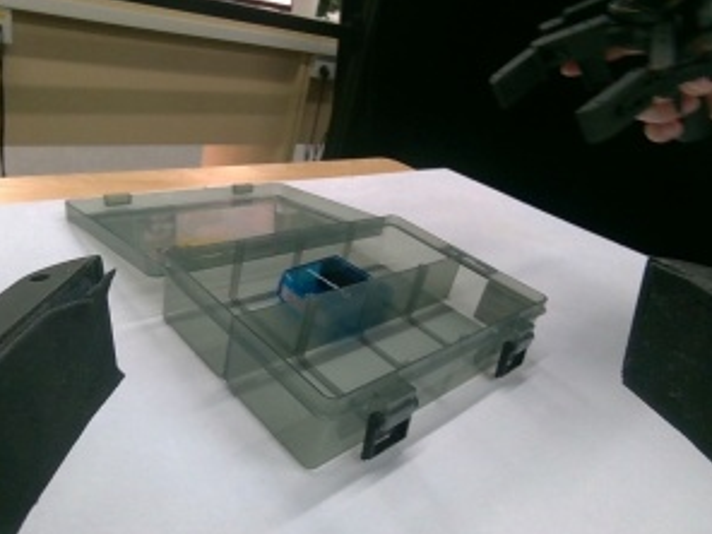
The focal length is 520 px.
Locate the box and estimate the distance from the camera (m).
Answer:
(285, 400), 0.221 m

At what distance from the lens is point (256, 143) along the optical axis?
185.5 centimetres

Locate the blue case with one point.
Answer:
(325, 282)

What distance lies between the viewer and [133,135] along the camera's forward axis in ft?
5.116

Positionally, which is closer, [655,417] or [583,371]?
[655,417]

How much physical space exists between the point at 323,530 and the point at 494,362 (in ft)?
0.543

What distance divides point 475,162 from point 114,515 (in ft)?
3.545

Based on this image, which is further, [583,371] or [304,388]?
[583,371]

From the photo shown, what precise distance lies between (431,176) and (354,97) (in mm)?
915

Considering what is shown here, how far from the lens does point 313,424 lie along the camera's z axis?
0.686 ft

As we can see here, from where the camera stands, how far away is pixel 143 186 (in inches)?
19.33

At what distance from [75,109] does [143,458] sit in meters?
1.503

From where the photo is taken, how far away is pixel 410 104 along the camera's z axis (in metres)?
1.320

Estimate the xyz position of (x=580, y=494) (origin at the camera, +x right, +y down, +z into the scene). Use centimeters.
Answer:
(10.5, 10.6, 25.2)

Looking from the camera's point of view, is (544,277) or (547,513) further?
(544,277)

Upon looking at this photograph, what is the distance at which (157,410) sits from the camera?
227mm

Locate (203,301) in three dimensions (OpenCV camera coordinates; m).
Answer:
(-0.073, 0.017, 0.243)

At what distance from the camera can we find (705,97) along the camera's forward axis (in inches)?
14.68

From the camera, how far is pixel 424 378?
25.5cm
